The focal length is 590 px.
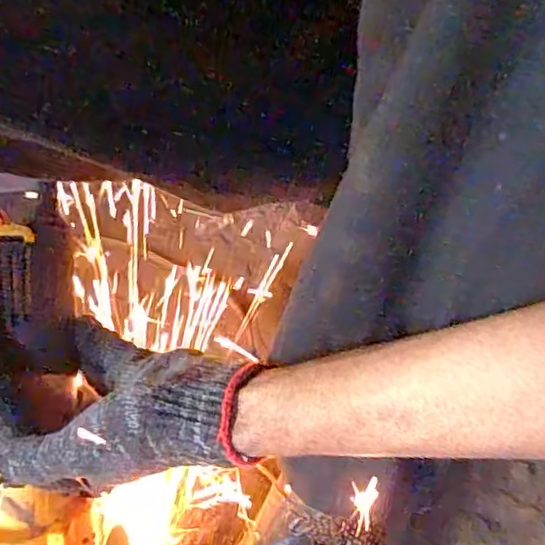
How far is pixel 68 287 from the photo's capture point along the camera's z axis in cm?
37.0

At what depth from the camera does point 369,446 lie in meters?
0.23

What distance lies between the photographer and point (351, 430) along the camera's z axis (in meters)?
0.23

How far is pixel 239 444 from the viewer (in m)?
0.25

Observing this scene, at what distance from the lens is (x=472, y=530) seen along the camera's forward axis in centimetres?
41.9

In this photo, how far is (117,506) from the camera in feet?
1.33

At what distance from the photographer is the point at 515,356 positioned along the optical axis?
0.639 ft

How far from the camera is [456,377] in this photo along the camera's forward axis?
20.5cm

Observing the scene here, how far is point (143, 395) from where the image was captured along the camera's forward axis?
269mm
